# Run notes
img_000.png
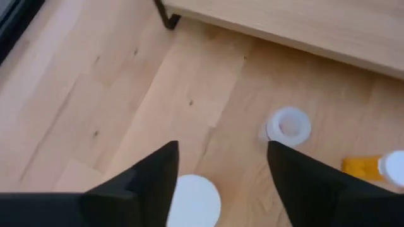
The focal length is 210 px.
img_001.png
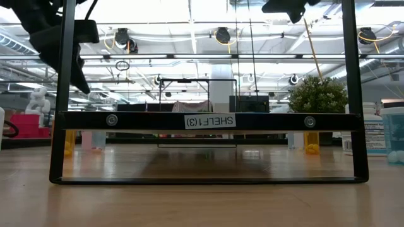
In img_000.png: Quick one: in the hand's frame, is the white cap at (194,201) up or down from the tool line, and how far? down 58 millimetres
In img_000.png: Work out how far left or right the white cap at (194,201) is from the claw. left 17 millimetres
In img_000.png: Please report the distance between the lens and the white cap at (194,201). 154 millimetres
